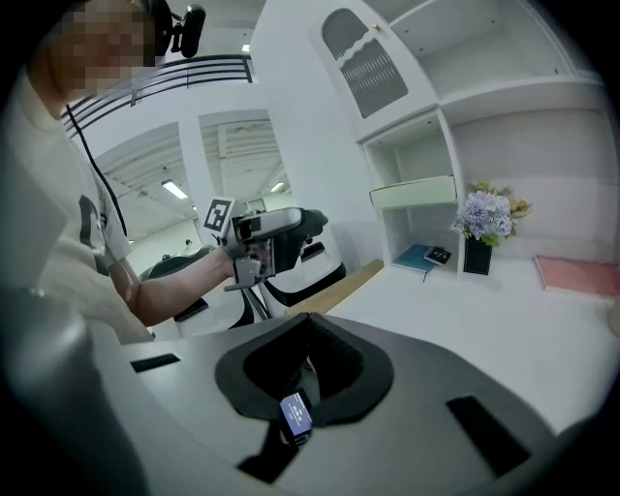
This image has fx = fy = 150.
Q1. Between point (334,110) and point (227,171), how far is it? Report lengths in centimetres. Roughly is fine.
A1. 299

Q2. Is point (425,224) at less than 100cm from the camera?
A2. Yes

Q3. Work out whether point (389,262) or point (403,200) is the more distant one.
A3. point (389,262)

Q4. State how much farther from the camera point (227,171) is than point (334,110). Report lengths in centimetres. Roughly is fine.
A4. 208

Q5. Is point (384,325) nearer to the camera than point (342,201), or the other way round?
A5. point (384,325)

